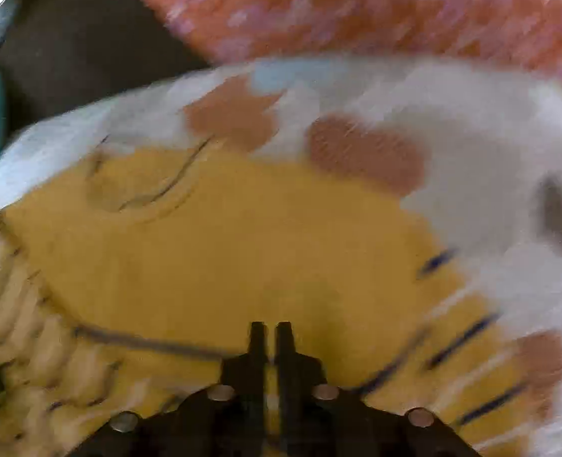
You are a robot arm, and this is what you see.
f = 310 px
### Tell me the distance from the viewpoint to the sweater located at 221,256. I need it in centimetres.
Depth: 16.9 cm.

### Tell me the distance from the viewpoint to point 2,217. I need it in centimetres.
Depth: 22.5 cm.

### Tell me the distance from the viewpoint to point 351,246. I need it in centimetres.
Depth: 16.3 cm.

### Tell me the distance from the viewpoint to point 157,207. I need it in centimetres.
Depth: 19.1 cm.

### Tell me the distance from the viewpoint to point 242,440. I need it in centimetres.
Depth: 6.2 cm.

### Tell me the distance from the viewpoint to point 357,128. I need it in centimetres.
Depth: 22.7 cm.

